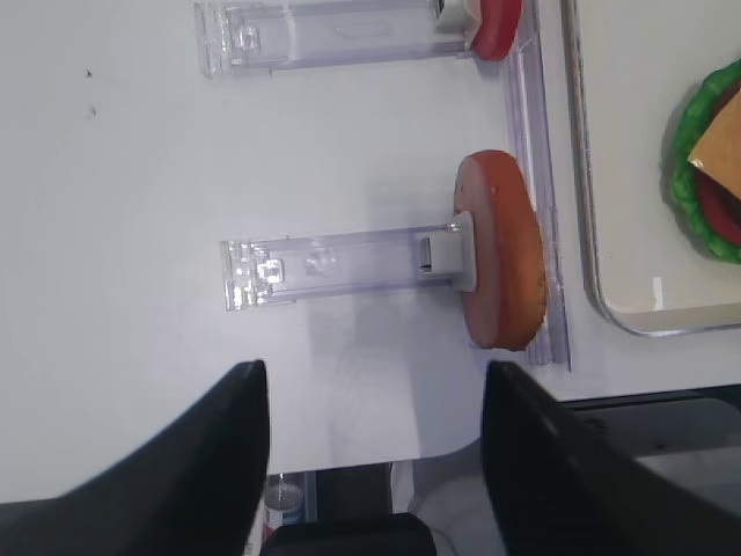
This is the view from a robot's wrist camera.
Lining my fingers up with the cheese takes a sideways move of seventeen centimetres right.
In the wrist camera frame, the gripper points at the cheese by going up.
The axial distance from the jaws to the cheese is seventeen centimetres.
